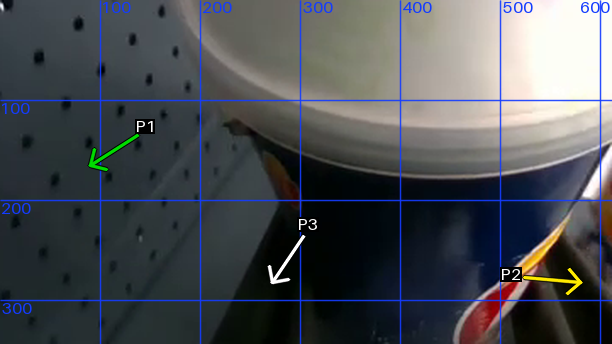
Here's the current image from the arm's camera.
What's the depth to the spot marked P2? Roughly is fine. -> Roughly 8 cm from the viewpoint.
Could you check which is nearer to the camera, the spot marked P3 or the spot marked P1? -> The spot marked P3 is in front.
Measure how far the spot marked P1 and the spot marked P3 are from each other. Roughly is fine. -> I get 24 cm.
